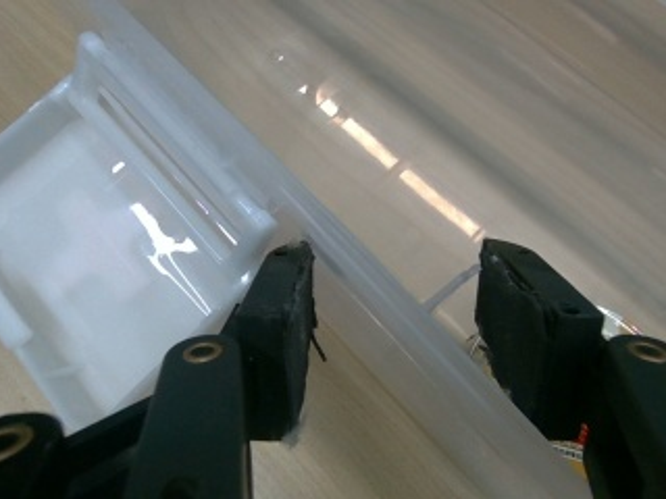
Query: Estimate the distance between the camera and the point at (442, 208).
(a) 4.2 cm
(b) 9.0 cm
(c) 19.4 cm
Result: c
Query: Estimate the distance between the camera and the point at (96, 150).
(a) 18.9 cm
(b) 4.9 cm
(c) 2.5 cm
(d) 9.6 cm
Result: a
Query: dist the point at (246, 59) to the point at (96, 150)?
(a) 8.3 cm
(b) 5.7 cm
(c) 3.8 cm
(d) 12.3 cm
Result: a
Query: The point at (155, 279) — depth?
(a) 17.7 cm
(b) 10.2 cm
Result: a
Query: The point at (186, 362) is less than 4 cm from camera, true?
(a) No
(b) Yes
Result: a
